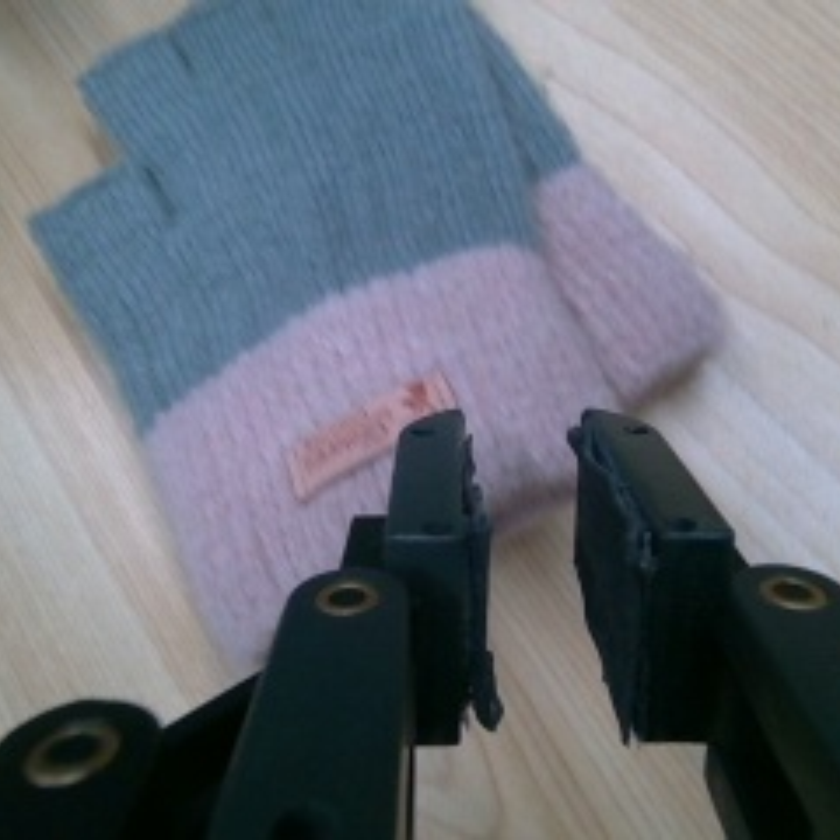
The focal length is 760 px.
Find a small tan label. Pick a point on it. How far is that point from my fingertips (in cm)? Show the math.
Where the fingertips would meet: at (517, 464), depth ~ 11.2 cm
Small tan label: at (351, 442), depth ~ 14.4 cm
Ahead = object depth - fingertip depth = 14.4 - 11.2 = 3.2 cm
Right of the fingertips ~ -2.9 cm
Down from the fingertips ~ -0.2 cm
Straight-line distance = sqrt(ahead**2 + right**2 + down**2) = sqrt(3.2**2 + (-2.9)**2 + (-0.2)**2) = 4.3 cm
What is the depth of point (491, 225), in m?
0.163
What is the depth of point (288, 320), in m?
0.163
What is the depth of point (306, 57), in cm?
18.6
